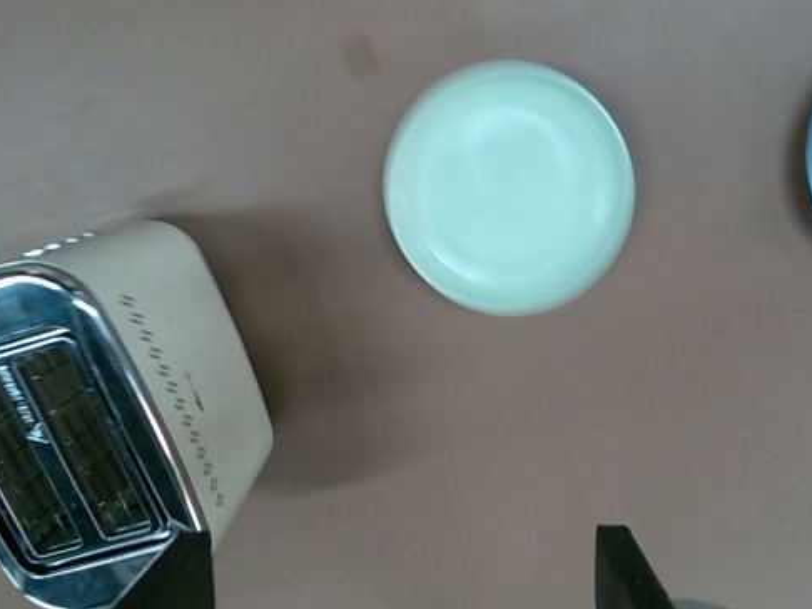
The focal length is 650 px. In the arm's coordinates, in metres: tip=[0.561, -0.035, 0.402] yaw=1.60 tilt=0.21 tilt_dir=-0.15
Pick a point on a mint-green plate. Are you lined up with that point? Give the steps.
Mint-green plate: at (508, 173)
Spot straight below the gripper: (454, 233)
Offset right in the image: about 0.045 m
Offset up in the image: about 0.050 m
Image right, in the arm's axes = (cos(yaw), sin(yaw)) = (cos(1.60), sin(1.60)) = (-0.029, 1.000)
Image up, in the arm's axes = (-sin(yaw), cos(yaw)) = (-1.000, -0.029)
Move = offset right * image right + offset up * image up = 0.045 * (-0.029, 1.000) + 0.050 * (-1.000, -0.029) = (-0.051, 0.044) m
Target = tip + move = (0.561, -0.035) + (-0.051, 0.044) = (0.510, 0.009) m
Distance to move = sqrt((-0.051)^2 + 0.044^2) = 0.067 m
Lined up (within 0.02 m)? 0.067 >= 0.02, so no
